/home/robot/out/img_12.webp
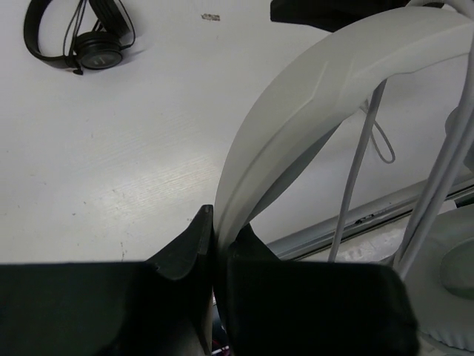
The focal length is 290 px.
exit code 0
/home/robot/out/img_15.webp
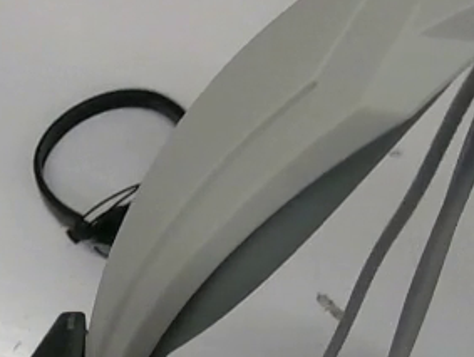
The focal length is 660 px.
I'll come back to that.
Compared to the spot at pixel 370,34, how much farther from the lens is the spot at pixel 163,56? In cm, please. 56.1 cm.
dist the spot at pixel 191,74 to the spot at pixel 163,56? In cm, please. 3.3 cm.
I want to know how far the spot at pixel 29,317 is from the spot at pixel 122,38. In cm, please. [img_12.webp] 53.9 cm.
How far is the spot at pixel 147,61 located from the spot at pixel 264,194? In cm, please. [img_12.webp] 46.4 cm.
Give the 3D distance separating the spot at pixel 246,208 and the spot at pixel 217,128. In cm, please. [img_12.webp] 40.0 cm.
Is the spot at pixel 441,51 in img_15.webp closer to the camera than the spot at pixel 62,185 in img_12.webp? Yep.
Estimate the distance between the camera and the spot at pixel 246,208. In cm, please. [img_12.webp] 9.1 cm.
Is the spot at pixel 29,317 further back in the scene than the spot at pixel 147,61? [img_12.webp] Nope.
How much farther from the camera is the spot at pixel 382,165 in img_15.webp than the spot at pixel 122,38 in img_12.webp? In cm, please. 18.2 cm.
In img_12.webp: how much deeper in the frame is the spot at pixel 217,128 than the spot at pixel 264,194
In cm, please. 38.8 cm.
